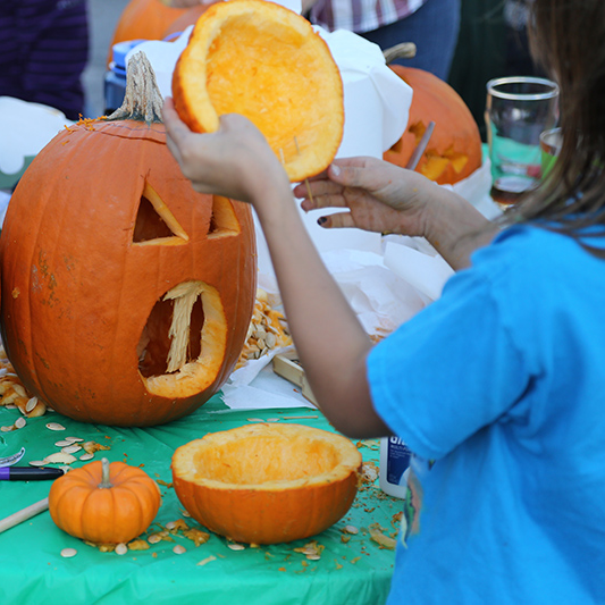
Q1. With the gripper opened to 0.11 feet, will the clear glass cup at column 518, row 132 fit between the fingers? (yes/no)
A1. No

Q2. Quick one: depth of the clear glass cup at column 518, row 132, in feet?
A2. 4.4 feet

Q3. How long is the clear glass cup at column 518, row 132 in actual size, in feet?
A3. 0.5 feet

